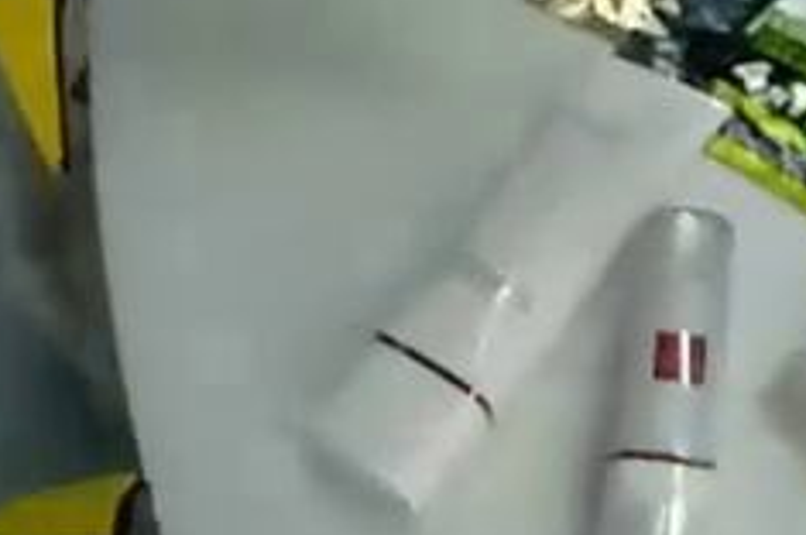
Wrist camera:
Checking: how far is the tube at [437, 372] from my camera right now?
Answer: Roughly 19.4 centimeters from the viewpoint.
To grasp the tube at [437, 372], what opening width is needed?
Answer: roughly 3.8 centimeters
